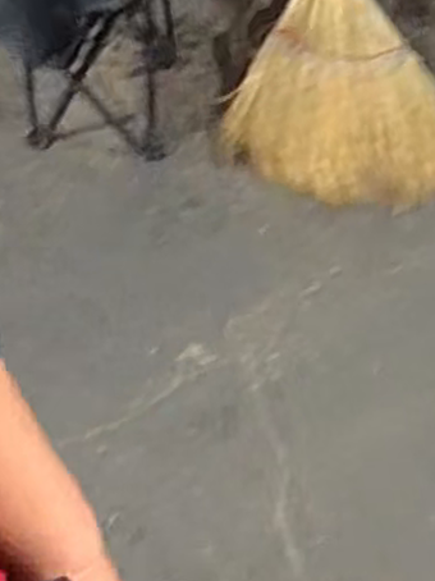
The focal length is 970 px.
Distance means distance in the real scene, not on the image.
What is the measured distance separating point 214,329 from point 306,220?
9.89 inches

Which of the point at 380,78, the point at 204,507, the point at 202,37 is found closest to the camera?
the point at 204,507

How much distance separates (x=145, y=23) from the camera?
1753 mm

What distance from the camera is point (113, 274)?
1695 mm

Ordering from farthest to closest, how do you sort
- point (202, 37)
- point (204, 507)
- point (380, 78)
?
1. point (202, 37)
2. point (380, 78)
3. point (204, 507)

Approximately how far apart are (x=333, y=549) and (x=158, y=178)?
0.688 m

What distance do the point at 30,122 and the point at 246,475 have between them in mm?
732

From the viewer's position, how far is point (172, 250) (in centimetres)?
169.4

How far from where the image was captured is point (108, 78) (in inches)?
71.79

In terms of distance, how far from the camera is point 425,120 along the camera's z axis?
65.46 inches

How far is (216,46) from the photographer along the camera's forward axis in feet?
5.952

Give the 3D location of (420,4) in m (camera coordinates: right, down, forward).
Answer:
(0.397, -0.558, 1.831)

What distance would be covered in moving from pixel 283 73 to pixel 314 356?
472mm

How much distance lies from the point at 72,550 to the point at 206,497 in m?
0.944

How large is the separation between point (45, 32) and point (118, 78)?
1.048 ft

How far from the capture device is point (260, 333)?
1611 mm

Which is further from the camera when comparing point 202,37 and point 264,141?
point 202,37

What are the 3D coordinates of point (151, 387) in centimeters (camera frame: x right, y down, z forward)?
(-10.4, 15.1, 158.9)

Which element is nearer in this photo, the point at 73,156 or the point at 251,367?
the point at 251,367

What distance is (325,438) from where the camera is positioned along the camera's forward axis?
1.531m

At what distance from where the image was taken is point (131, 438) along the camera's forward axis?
59.70 inches

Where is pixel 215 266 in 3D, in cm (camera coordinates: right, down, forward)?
(-0.3, -4.1, 166.7)
